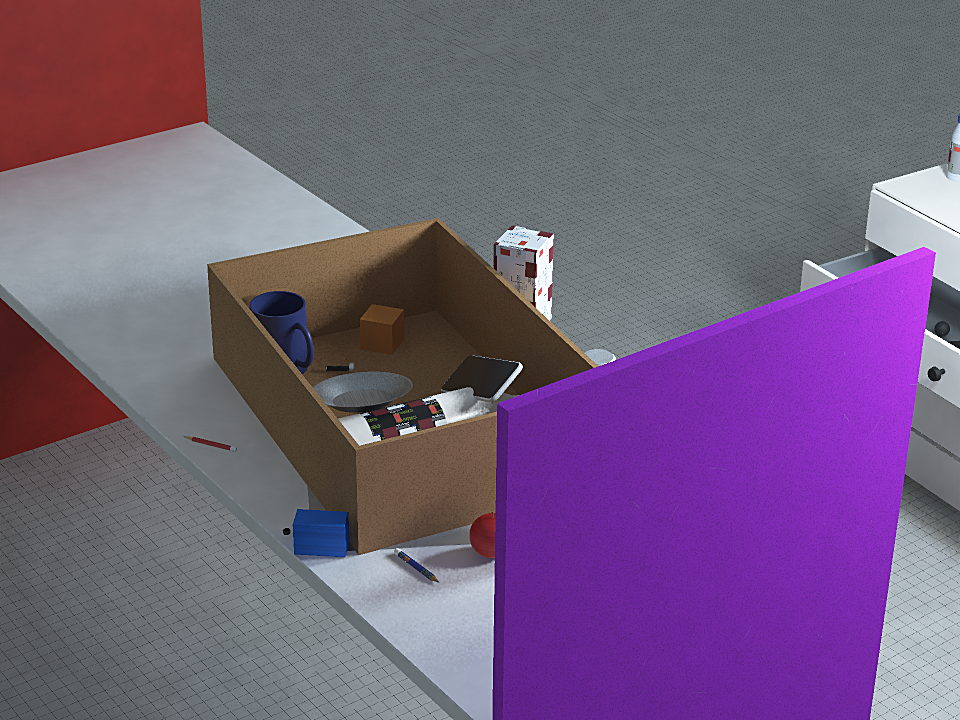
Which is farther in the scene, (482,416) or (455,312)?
(455,312)

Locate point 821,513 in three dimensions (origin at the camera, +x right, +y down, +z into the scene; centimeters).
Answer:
(43.7, 19.7, 246.4)

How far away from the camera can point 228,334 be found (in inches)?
117.56

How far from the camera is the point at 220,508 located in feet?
12.612

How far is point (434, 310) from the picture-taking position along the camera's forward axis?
3.236 meters

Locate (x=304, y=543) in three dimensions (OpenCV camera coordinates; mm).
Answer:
(-239, 250, 2616)

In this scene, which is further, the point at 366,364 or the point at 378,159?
the point at 378,159

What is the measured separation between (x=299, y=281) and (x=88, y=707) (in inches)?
33.46

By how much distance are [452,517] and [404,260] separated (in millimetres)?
628

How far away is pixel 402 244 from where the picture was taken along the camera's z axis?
3147mm

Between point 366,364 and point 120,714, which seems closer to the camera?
point 366,364

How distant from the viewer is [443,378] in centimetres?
304.1

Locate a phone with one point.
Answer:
[483,377]

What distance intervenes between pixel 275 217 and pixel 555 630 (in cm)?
150.9

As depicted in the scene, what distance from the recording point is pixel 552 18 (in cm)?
635.1

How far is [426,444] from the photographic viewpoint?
259.3cm

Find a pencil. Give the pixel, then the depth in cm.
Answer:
[415, 565], 259.7 cm

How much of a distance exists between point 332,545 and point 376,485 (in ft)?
0.350

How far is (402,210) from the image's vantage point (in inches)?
199.11
